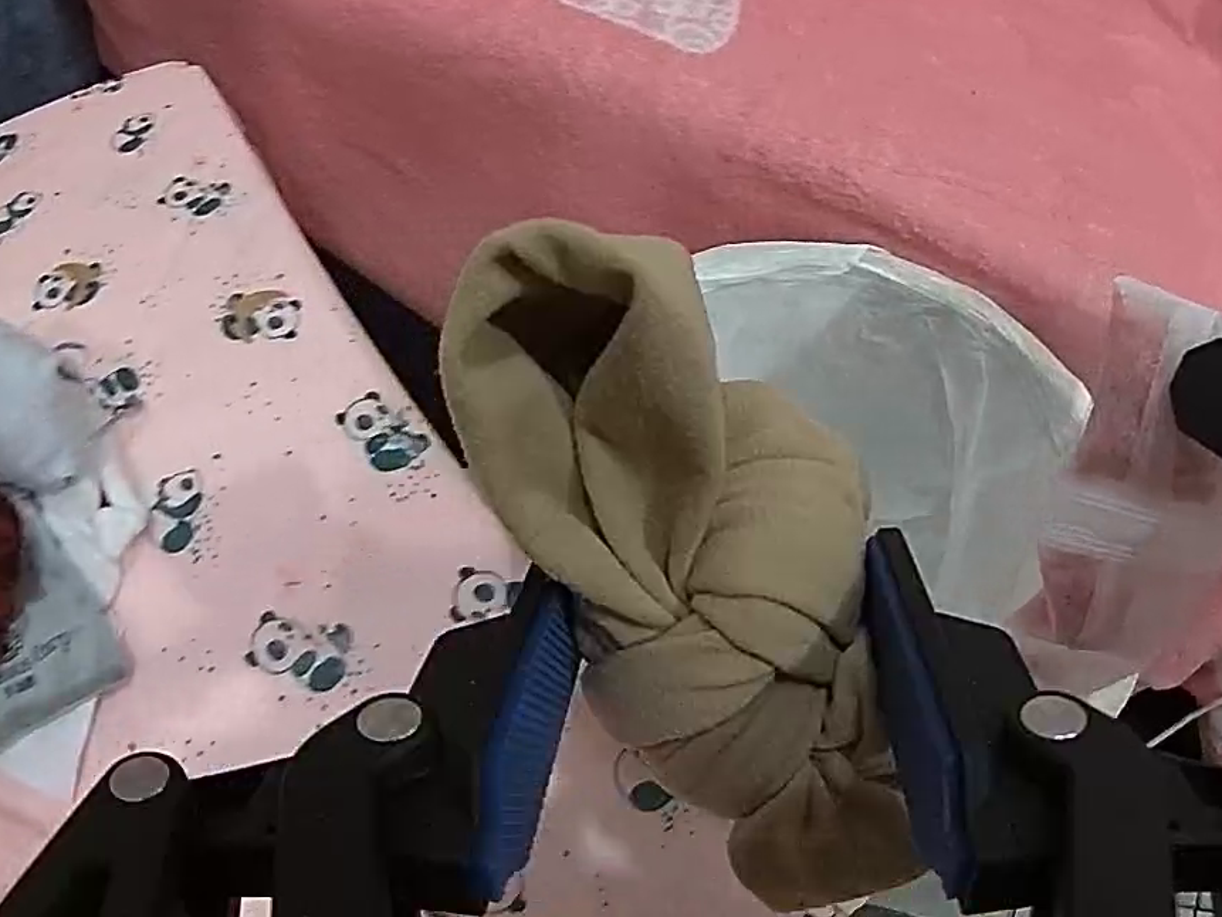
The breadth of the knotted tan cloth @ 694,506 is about 4 centimeters.
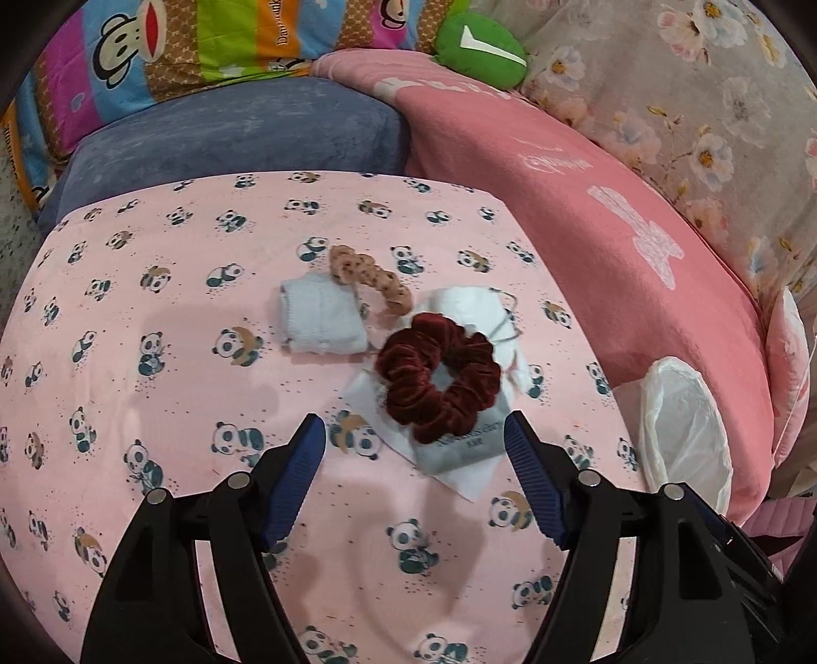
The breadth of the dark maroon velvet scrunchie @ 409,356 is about 7 centimeters.
